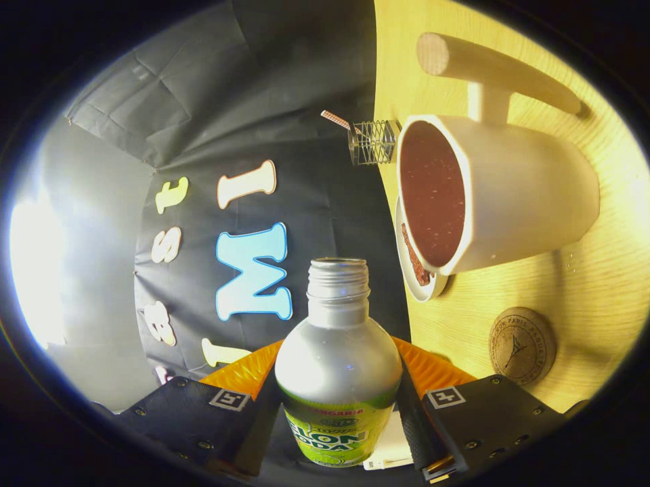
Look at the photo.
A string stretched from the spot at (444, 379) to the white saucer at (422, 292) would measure 24.2 centimeters.
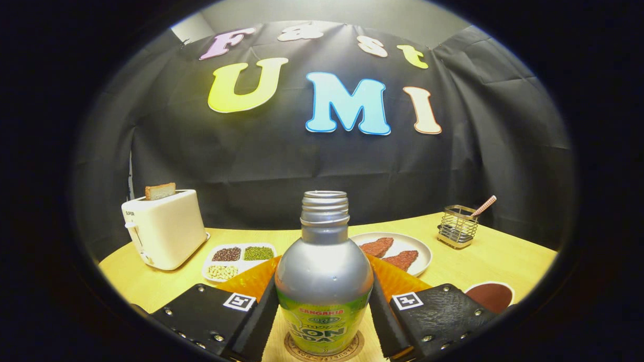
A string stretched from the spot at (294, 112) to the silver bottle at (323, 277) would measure 56.8 centimeters.
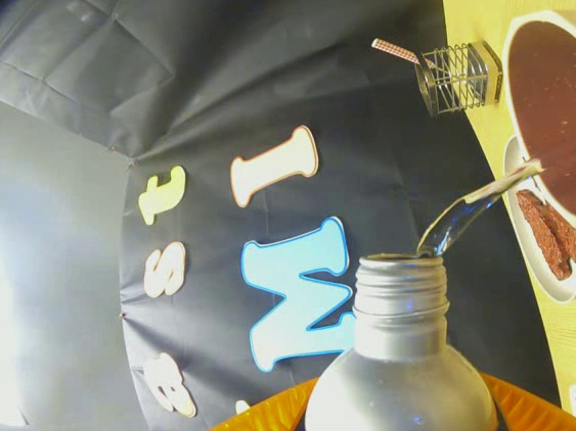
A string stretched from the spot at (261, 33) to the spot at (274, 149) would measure 38.8 centimeters.
